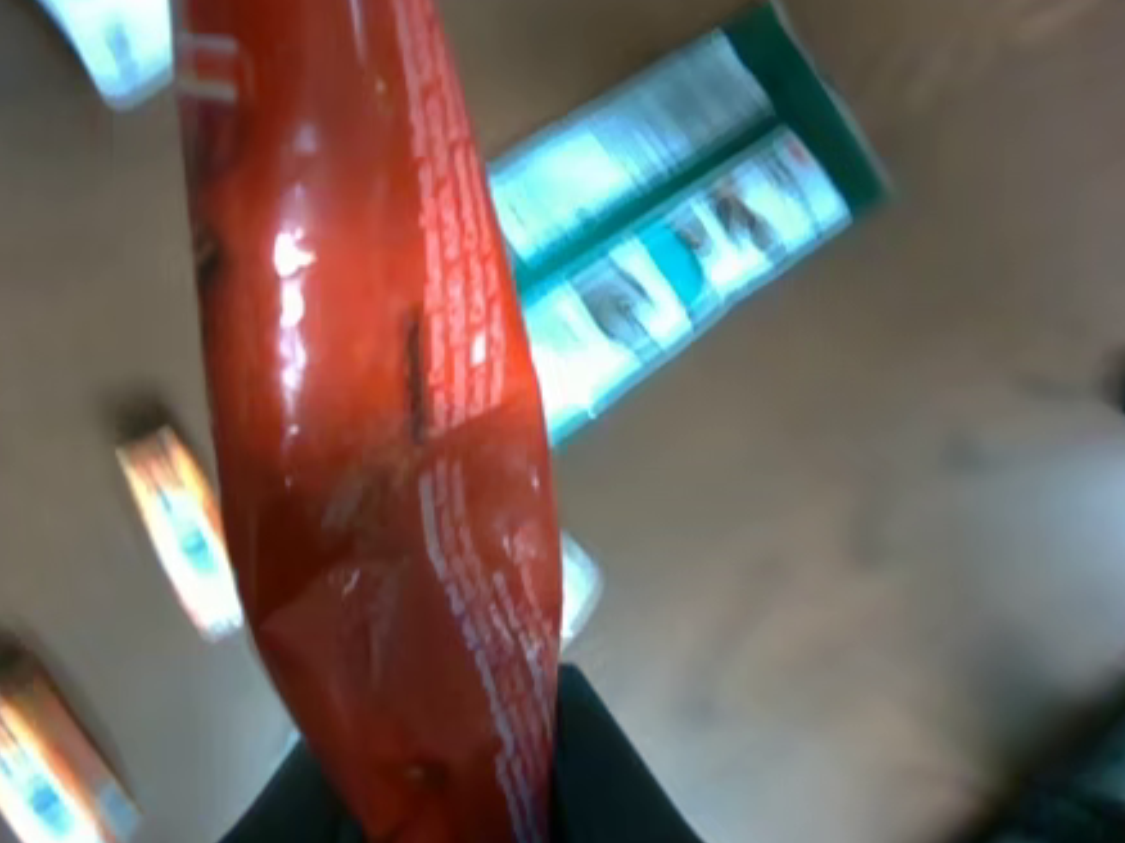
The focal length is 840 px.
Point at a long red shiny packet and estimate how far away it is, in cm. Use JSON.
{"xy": [389, 520], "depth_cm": 6.3}
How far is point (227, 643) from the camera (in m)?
0.40
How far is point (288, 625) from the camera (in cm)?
6.2
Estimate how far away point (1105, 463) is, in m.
0.54
